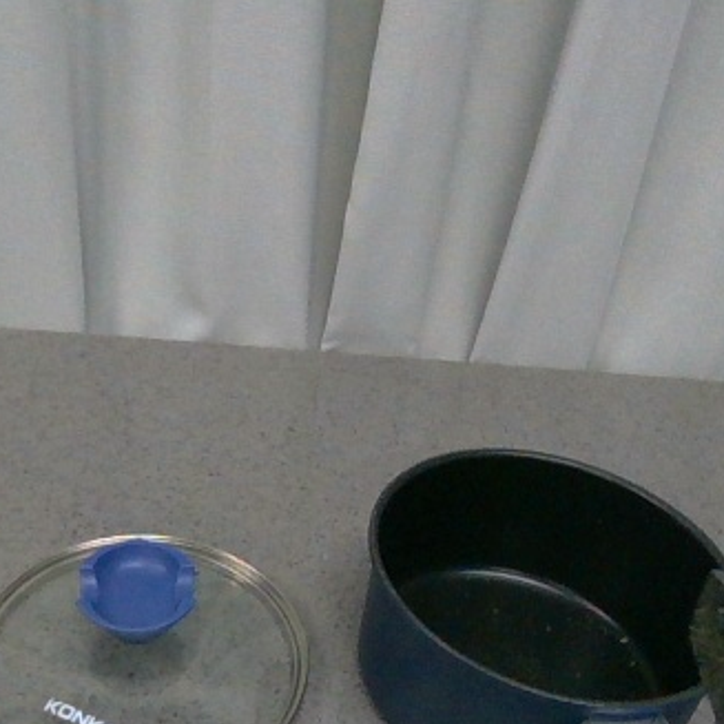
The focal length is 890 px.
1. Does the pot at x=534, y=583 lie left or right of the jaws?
right
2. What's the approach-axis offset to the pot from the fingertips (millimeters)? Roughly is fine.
314
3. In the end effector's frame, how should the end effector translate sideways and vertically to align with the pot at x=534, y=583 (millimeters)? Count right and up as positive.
(160, -256)
